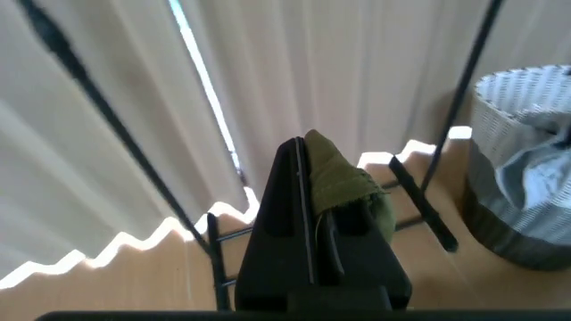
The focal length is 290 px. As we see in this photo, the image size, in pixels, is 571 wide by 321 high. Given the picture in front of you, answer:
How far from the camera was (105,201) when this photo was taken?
2.936 feet

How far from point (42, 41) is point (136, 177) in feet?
1.920

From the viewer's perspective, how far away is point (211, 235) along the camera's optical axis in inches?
41.85

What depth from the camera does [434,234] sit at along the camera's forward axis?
96.0 centimetres

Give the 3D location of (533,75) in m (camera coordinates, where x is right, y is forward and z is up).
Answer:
(0.660, 0.767, 0.213)

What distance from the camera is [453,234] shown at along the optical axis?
0.951 metres

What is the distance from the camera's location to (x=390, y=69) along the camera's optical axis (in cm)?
88.6

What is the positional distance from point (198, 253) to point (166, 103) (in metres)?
0.557

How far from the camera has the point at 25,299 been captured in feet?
3.429

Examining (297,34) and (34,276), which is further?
(34,276)

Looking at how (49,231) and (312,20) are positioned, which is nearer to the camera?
(312,20)

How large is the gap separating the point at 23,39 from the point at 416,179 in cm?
118.6

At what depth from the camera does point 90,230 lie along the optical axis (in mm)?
1023

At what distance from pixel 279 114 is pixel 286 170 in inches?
30.34

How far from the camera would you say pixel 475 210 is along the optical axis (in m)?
0.890

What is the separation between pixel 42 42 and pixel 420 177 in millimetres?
1139

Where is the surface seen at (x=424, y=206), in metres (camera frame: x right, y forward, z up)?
(0.496, 1.018, -0.171)

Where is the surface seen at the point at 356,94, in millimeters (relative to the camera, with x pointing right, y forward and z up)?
(217, 858, 184)

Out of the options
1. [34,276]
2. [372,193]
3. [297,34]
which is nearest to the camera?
[372,193]

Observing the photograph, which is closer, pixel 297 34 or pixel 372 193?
pixel 372 193

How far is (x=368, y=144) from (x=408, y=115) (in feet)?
0.586

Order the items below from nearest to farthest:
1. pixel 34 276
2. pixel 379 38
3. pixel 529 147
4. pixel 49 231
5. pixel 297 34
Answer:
pixel 529 147 → pixel 297 34 → pixel 379 38 → pixel 49 231 → pixel 34 276

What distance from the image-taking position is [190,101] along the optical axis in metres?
0.732
